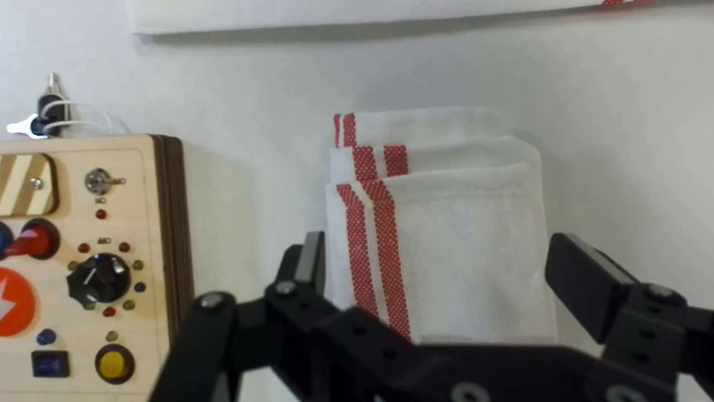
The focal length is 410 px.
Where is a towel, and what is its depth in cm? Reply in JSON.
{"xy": [463, 223], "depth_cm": 20.4}
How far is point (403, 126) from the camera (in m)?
0.188
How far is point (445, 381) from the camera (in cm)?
7.4
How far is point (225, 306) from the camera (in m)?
0.103
